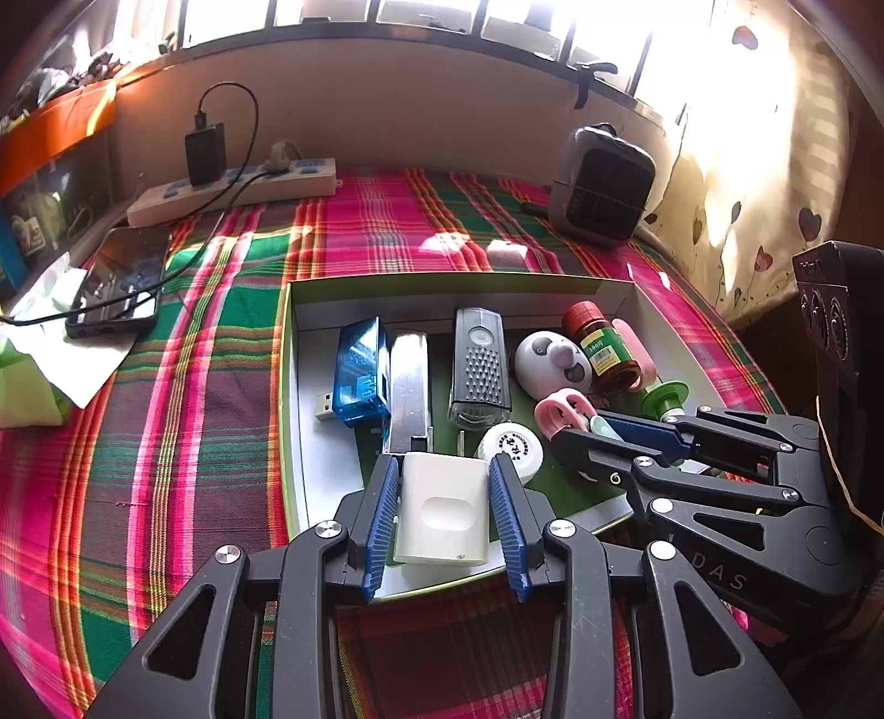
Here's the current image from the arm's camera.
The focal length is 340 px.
### Which horizontal direction does the power strip take toward the black remote in this image, right or left?
Right.

### In this wrist-camera shot, is the white charger block seen at (445, 512) to the right or the left of the power strip?
Right.

### to bring the black remote to the white charger block seen at (445, 512), closer to camera or farther from camera?
Closer.

### To reach where the black remote sits, must the power strip move closer to the camera or farther from the camera?
Closer.

### Would the black remote be narrow enough for fingers opened to 1 cm?
No.

### Taking the power strip as the reference, is the blue USB tester closer or farther from the camera's point of view?
Closer.

